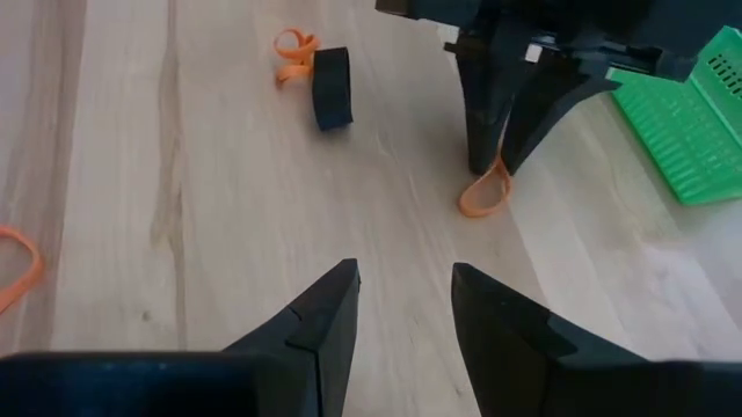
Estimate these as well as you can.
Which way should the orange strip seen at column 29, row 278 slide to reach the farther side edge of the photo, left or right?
right
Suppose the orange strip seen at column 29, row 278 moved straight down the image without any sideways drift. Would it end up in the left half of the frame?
yes
